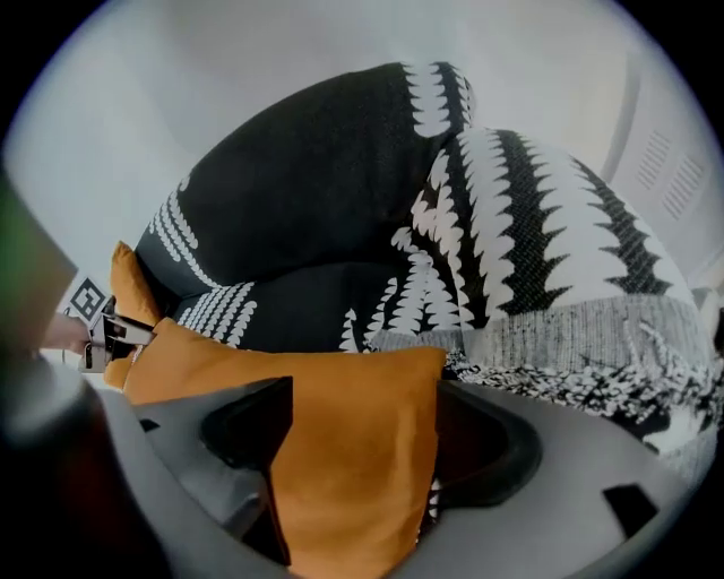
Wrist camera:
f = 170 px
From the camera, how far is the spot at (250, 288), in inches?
15.2in.
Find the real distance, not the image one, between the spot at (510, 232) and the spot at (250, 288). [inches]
18.8in.
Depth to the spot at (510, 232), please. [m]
0.087m.
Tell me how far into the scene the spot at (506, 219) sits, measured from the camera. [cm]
9.1cm.
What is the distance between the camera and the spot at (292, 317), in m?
0.288m.
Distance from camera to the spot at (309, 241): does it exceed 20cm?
Yes.
